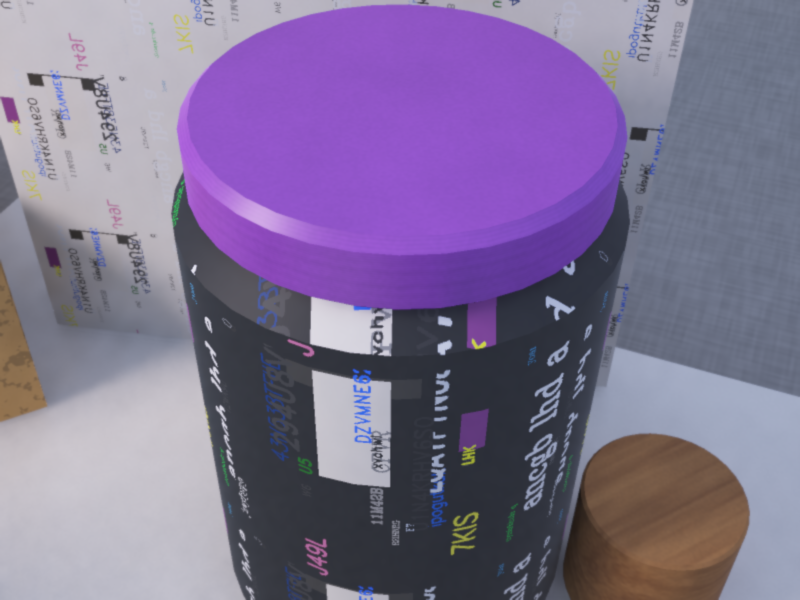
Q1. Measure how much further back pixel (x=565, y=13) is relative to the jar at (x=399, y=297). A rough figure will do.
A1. About 3 in

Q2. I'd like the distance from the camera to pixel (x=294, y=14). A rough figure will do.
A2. About 9 in

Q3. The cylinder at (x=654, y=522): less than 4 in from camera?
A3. No

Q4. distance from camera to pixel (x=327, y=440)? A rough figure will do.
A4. About 7 in

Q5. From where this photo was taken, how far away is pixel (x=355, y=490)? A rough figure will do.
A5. About 7 in

